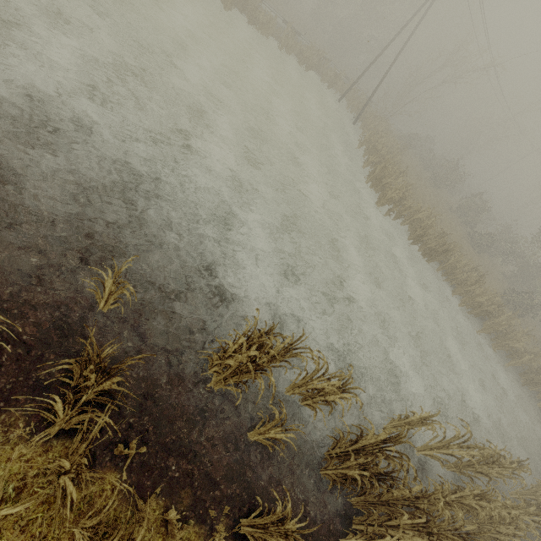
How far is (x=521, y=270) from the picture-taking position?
82.8 feet

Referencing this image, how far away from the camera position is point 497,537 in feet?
21.5

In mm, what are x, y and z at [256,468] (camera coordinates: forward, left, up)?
(4754, 245, -3484)

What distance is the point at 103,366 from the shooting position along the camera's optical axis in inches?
113

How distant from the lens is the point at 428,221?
17.5m

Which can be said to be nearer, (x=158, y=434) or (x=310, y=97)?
(x=158, y=434)

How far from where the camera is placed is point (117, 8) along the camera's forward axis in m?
10.8

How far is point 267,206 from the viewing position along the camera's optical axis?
9680 mm

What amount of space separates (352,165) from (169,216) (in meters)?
15.8

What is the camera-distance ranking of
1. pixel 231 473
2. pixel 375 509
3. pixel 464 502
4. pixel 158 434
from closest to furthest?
pixel 158 434, pixel 231 473, pixel 375 509, pixel 464 502

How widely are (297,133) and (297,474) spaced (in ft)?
51.9

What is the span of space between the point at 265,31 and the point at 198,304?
26124mm

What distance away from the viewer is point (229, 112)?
11.9 meters

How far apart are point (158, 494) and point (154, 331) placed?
239cm

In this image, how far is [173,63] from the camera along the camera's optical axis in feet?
36.6

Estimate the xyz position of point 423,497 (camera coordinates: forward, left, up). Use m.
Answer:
(4.59, -2.59, -3.85)

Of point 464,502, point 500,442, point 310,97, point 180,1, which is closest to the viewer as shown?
point 464,502

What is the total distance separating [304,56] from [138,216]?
88.9ft

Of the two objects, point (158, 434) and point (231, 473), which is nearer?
point (158, 434)

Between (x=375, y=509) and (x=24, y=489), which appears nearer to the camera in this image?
(x=24, y=489)

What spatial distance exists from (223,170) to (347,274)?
6.00 m
